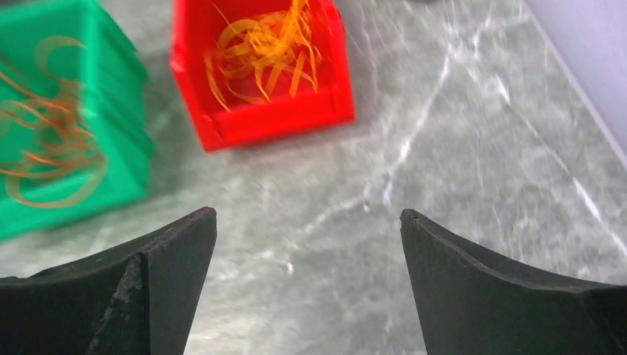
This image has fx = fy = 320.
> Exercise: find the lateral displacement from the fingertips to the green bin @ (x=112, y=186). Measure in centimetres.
14.1 centimetres to the left
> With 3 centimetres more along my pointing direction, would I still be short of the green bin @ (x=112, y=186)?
Yep
